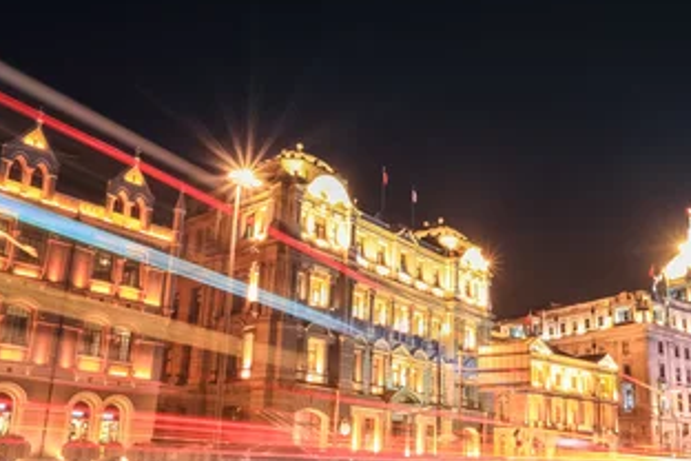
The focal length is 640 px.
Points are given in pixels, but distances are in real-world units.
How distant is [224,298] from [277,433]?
38.5 ft

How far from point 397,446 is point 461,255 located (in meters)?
19.1

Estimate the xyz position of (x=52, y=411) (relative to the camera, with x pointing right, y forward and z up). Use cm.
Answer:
(-1440, 3242, -907)

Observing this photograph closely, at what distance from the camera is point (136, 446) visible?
107 ft

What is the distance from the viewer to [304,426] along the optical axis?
4122 centimetres

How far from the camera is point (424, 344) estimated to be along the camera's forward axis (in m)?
51.6

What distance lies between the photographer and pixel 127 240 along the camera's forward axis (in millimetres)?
38163

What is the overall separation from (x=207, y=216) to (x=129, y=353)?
690 inches

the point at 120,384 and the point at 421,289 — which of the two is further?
the point at 421,289

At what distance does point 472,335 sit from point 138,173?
31175 mm

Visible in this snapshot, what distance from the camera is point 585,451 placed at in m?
64.1

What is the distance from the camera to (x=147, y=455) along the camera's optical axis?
1260 inches

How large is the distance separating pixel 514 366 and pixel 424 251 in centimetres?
1705

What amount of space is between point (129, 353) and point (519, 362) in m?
39.3

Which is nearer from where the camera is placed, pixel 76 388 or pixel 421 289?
pixel 76 388

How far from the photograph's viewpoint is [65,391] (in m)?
33.2

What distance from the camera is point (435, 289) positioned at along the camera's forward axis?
5421cm

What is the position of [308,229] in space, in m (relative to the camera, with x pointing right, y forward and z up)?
(-2.46, 46.60, -0.09)

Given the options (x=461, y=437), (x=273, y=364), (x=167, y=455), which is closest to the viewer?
(x=167, y=455)

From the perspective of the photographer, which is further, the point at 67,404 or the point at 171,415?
the point at 171,415

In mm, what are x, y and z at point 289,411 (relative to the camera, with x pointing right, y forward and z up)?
(-3527, 40754, -11720)

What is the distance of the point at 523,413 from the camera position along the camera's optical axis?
62.1 meters

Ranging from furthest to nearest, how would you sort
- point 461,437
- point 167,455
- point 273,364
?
point 461,437 > point 273,364 > point 167,455
